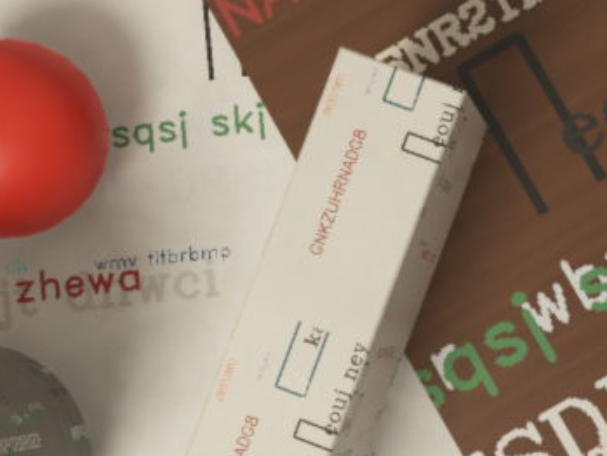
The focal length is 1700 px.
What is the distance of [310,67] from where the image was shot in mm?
589

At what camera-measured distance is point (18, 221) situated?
1.839ft

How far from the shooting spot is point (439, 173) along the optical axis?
1.641 ft

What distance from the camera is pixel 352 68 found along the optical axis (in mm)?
498

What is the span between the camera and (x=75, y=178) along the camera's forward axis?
0.560 m

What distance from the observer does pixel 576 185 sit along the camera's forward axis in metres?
0.570

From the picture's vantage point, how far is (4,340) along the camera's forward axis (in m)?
0.605
